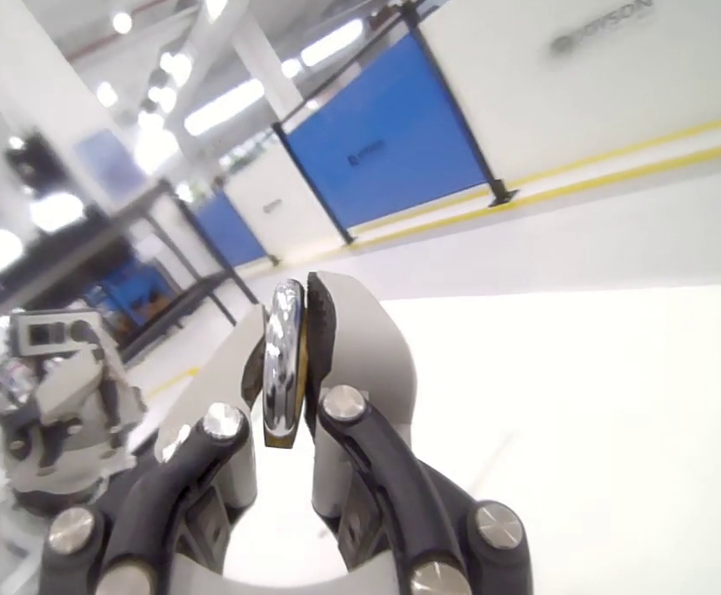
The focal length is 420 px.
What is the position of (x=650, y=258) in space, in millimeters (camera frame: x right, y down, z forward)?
(943, -125, 1487)

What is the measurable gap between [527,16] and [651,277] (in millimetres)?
1267

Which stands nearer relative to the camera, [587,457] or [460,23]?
[587,457]

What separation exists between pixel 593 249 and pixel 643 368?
4.812 ft

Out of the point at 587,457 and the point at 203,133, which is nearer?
the point at 587,457

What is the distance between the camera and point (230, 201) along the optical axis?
4.502 metres

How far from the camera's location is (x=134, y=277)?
4.283m

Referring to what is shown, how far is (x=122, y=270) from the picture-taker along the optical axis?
165.00 inches

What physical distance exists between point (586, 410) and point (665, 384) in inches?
2.48

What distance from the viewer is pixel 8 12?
8.558 ft

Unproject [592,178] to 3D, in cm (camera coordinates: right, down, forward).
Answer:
(107.2, -55.0, 210.4)

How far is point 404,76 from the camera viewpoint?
8.017 ft

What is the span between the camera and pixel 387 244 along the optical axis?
3.142m

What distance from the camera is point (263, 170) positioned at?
3753 millimetres

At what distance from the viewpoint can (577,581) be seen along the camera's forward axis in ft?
0.918

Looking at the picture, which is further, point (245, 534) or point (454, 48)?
point (454, 48)

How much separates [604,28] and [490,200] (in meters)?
1.012

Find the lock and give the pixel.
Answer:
(278,369)
